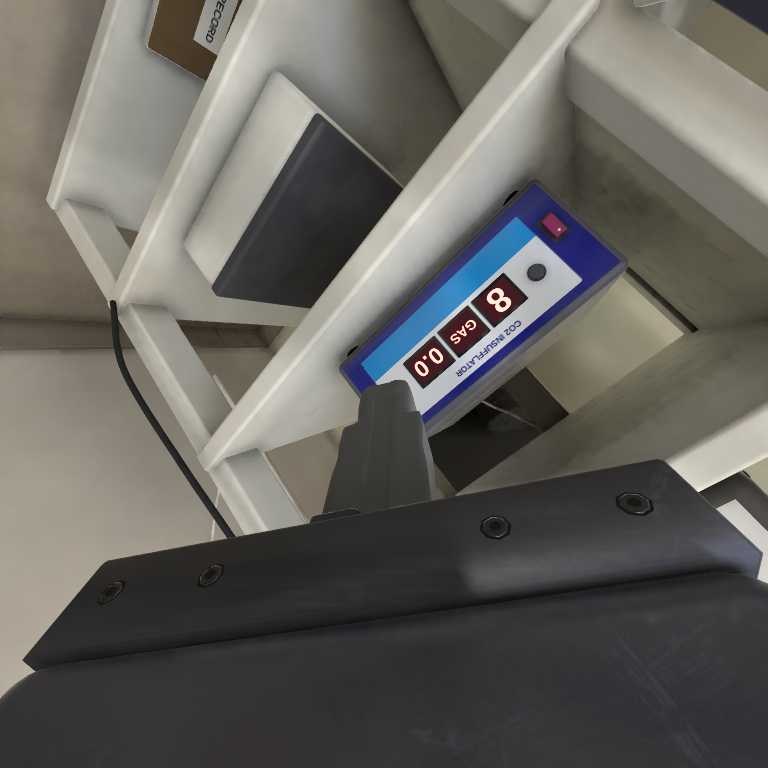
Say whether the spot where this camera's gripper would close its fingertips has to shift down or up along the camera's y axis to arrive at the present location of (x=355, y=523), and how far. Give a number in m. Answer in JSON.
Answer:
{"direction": "down", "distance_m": 0.017}

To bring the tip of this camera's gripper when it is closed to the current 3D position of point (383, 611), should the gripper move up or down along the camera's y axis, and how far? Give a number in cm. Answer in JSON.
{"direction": "down", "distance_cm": 2.4}

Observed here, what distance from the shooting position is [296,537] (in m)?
0.067

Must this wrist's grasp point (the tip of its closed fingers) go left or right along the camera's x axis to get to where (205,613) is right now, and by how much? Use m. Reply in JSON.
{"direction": "left", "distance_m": 0.031}

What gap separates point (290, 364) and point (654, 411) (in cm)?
35.8

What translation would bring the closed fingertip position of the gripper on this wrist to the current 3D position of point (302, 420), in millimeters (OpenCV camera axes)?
(-125, 47, 388)

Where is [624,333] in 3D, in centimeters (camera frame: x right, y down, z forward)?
(57.8, -12.1, 87.2)

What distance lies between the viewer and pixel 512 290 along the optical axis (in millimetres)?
358

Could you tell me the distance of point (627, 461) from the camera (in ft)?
0.911

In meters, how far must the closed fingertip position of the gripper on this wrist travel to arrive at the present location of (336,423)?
0.545

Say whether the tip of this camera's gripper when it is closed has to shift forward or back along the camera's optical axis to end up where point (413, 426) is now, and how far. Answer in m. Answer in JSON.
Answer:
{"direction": "back", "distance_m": 0.042}

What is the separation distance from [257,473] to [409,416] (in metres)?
0.419

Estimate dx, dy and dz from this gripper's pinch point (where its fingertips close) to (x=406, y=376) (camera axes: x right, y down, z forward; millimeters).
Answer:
(22, -16, 242)

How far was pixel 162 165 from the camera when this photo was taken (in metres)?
0.639

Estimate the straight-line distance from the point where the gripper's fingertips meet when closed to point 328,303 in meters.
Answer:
0.219

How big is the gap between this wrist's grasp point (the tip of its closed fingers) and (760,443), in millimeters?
228

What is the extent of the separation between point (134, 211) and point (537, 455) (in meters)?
0.824

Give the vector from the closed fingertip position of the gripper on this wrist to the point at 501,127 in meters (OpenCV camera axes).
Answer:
(0.087, -0.203, 0.120)

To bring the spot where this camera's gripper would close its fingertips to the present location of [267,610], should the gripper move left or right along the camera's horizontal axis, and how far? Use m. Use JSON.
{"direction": "left", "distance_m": 0.020}

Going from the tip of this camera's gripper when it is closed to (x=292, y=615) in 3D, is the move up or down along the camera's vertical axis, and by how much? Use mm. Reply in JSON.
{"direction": "down", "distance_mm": 26}
